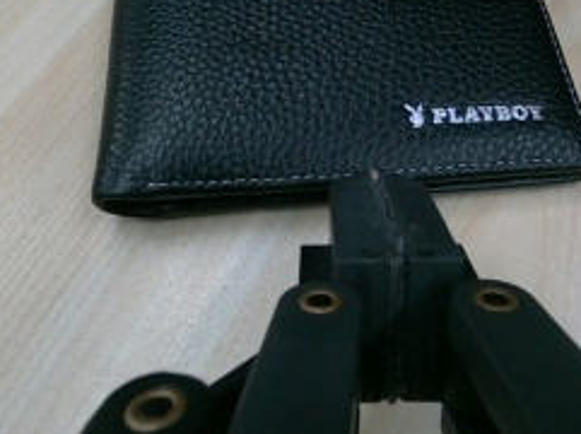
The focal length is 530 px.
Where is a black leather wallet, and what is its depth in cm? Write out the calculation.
Location: (333, 49)
Endpoints: (112, 51), (560, 51)
Apparent size = 560 - 112 = 448 px
Physical size ≈ 11.3 cm
Depth = focal length · physical size / apparent size = 530 · 11.3 / 448 = 13.4 cm
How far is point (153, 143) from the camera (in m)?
0.118
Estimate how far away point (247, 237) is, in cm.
12.3
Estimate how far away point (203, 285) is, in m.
0.117
